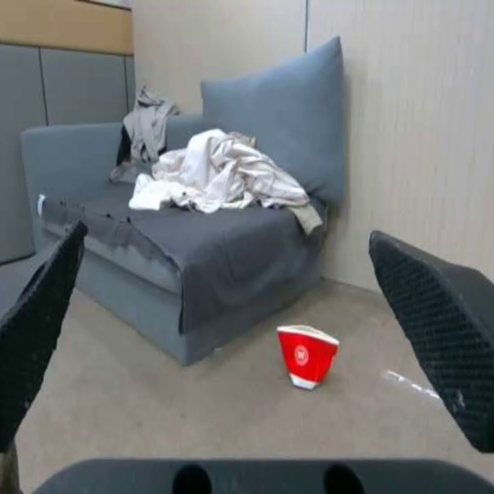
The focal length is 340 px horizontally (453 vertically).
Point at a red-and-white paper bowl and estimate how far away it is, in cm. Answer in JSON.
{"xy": [307, 355], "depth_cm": 83.3}
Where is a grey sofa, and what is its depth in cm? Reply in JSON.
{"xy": [182, 260], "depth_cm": 83.5}
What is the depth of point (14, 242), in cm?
186.5
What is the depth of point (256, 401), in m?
0.811
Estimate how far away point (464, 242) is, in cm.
103.5
